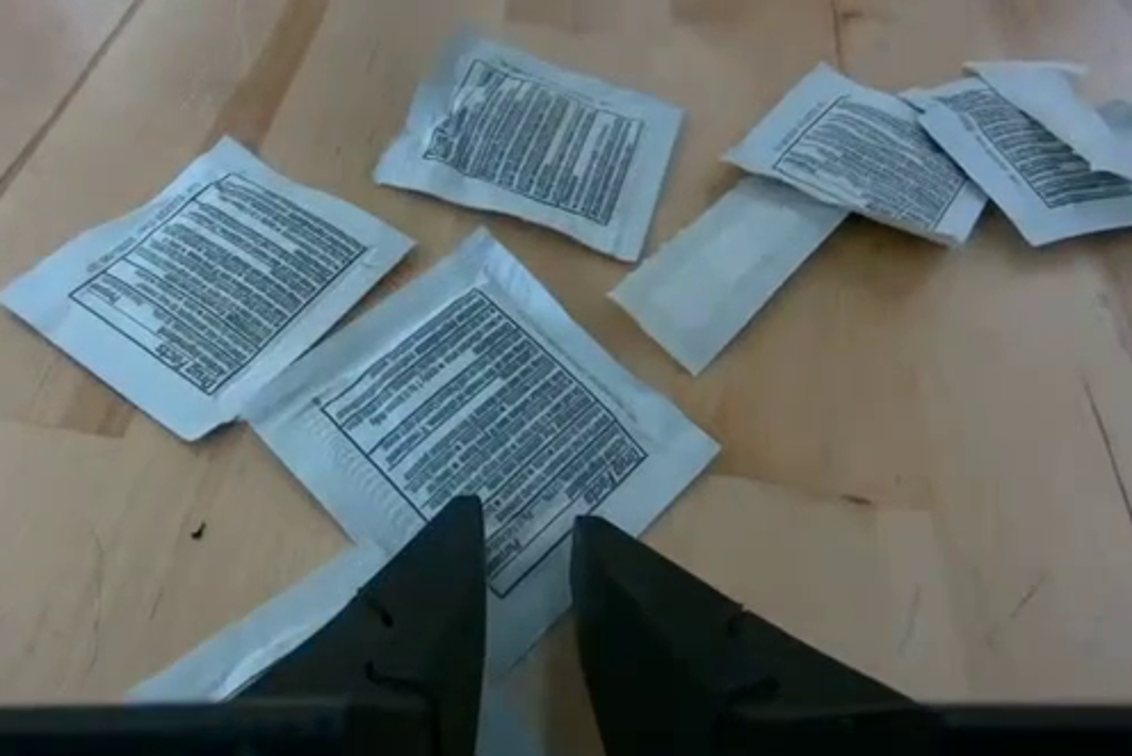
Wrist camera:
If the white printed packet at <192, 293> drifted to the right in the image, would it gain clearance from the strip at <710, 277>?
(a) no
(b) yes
a
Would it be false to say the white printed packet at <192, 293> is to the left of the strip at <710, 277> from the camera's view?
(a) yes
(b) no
b
